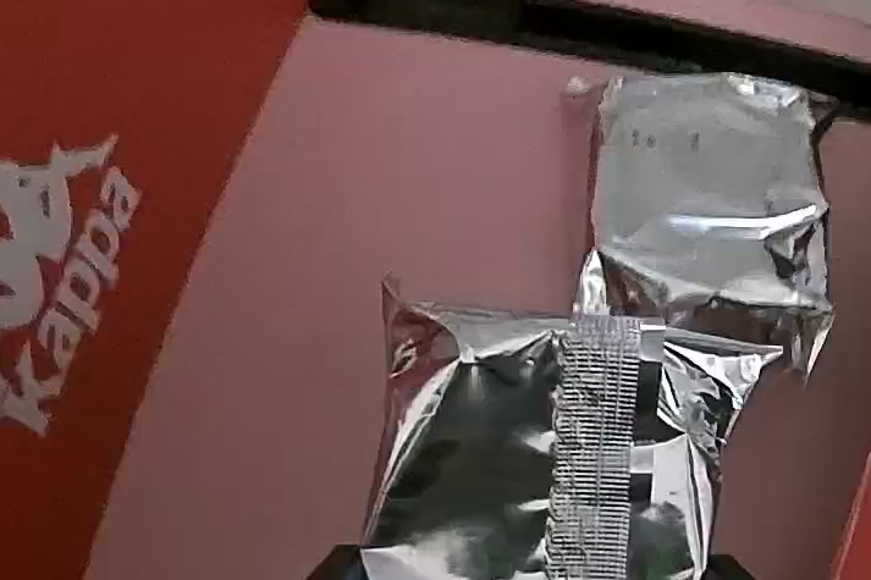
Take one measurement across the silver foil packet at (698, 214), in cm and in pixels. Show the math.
Actual span ~ 5.4 cm
Edges: (591, 202), (826, 230)
Span in pixels = sqrt((826 - 591)**2 + (230 - 202)**2) = 237 px
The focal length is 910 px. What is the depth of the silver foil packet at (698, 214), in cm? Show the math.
Distance from the camera = focal length * actual span / span in pixels = 910 * 5.4 / 237 = 20.7 cm
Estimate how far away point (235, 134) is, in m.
0.244
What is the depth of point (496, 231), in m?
0.235
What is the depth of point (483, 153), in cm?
24.5
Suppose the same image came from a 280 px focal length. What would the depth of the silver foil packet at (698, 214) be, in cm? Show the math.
Distance from the camera = focal length * actual span / span in pixels = 280 * 5.4 / 237 = 6.4 cm
